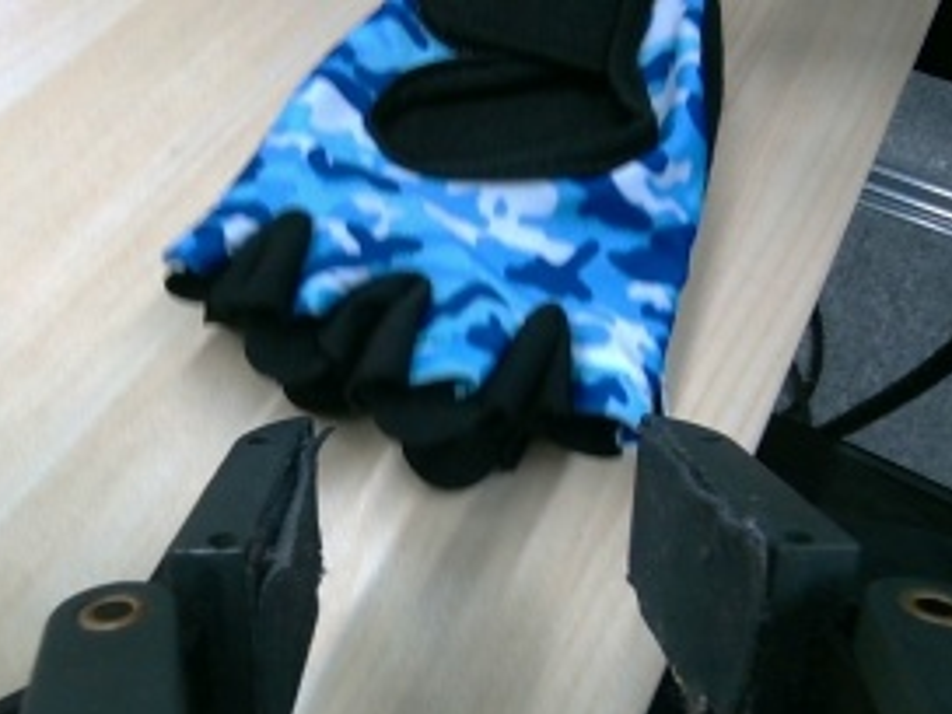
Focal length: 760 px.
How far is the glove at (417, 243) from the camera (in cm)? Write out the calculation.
Actual span ≈ 9.4 cm
Opposite edges: (173, 243), (691, 243)
Span in the image = 691 − 173 = 518 px
Depth = focal length × actual span ÷ span in the image = 760 × 9.4 ÷ 518 = 13.8 cm
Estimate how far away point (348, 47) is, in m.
0.156
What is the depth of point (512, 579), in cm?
13.1
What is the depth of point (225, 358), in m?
0.152
